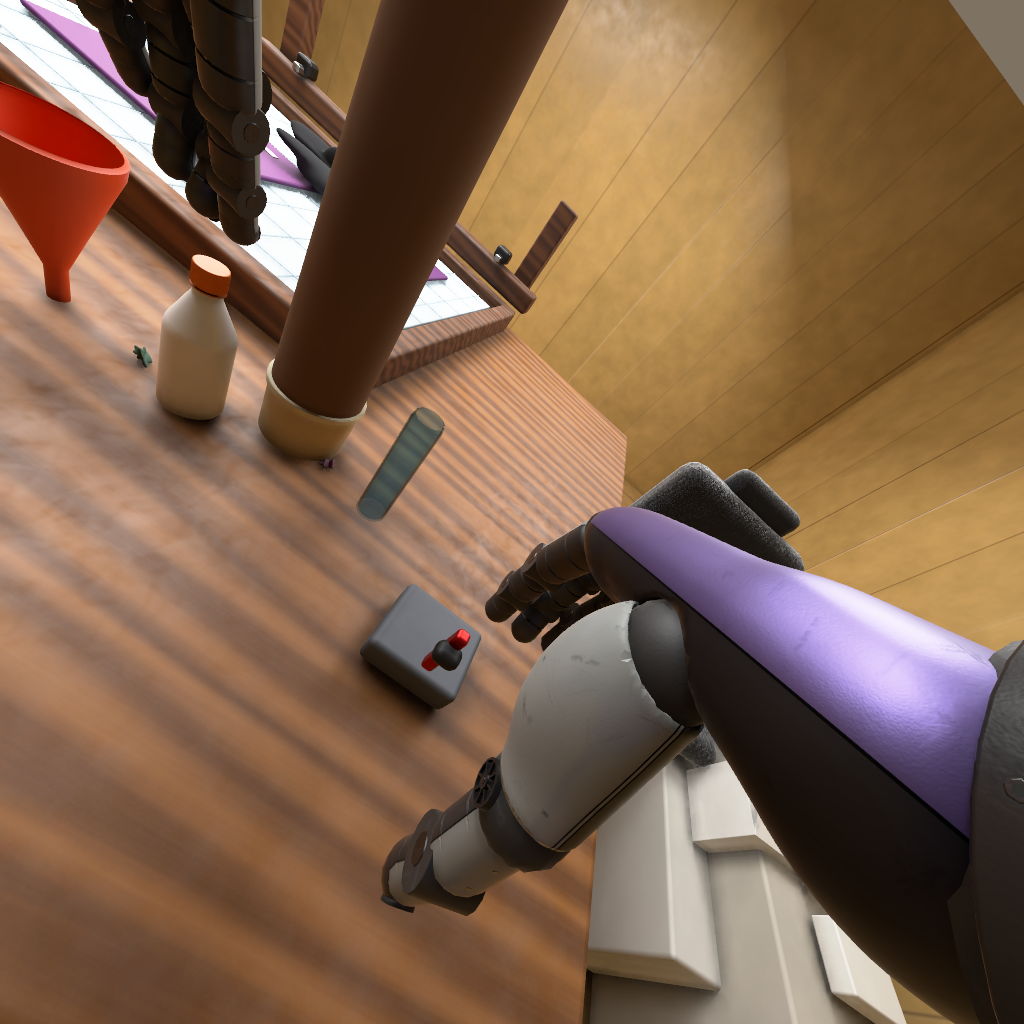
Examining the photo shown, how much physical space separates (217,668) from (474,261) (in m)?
1.48

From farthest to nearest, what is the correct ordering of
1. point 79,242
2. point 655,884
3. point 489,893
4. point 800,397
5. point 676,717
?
point 800,397, point 655,884, point 79,242, point 489,893, point 676,717

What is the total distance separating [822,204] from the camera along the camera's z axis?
7.439 feet

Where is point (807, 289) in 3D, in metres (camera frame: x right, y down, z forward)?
(1.924, -1.449, 2.482)

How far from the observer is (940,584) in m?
1.58

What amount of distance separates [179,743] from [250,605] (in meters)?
0.13

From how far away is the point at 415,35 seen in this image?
280mm

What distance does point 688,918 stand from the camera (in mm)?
877

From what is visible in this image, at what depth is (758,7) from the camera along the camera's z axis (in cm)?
196.9

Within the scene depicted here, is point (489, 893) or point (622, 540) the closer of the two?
point (622, 540)

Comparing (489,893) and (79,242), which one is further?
(79,242)

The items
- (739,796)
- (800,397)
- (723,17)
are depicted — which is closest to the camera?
(739,796)

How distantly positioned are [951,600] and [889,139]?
2.46 metres

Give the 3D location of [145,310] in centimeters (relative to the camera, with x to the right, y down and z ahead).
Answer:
(-51.9, -28.6, 54.0)

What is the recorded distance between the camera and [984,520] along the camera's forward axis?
1.61 m

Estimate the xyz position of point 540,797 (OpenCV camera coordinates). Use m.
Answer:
(0.009, 0.094, 0.125)

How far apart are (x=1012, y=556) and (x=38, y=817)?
2528mm

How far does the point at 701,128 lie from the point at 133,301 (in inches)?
121.15

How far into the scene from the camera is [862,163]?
2.14 meters

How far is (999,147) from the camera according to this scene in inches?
78.26

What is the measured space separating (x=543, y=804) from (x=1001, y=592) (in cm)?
222.2

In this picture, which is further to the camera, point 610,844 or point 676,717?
point 610,844

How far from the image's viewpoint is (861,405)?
2.66 m
